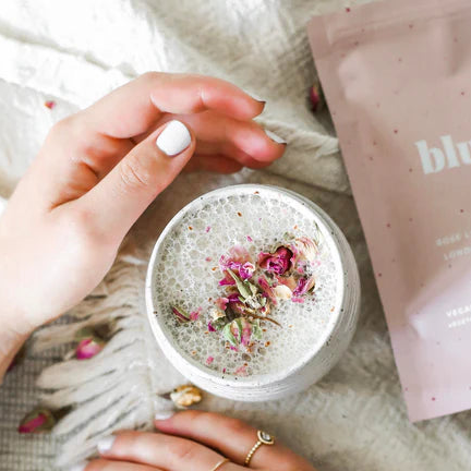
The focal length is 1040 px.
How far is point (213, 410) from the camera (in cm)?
49.5
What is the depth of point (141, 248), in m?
0.490
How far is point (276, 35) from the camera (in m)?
0.494
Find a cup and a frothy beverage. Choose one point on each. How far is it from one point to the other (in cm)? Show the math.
Cup: pixel (313, 357), depth: about 41.3 cm
Frothy beverage: pixel (245, 284), depth: about 42.6 cm
Offset across the image: about 4.0 cm
Depth offset = 42.6 - 41.3 = 1.3 cm
Distance = sqrt(offset across the image^2 + depth offset^2) = sqrt(4.0^2 + 1.3^2) = 4.2 cm
